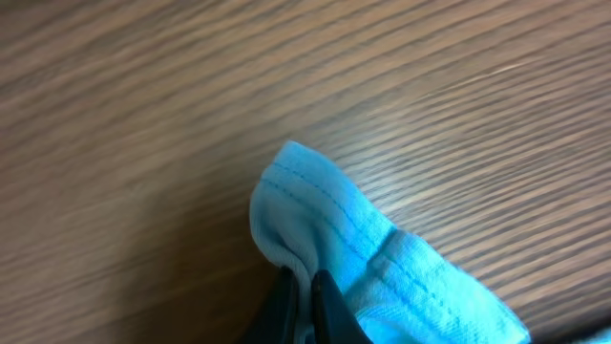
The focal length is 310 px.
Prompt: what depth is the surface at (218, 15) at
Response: 11.8 centimetres

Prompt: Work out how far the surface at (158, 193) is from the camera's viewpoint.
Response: 10.6 centimetres

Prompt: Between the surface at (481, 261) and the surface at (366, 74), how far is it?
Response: 7.7 centimetres

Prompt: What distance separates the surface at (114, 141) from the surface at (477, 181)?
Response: 12.9 centimetres

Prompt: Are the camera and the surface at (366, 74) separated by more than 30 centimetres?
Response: No

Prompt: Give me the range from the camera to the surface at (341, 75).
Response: 11.4 centimetres

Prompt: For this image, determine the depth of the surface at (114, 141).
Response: 10.9 centimetres

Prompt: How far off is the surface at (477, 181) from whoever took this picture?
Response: 10.8 centimetres

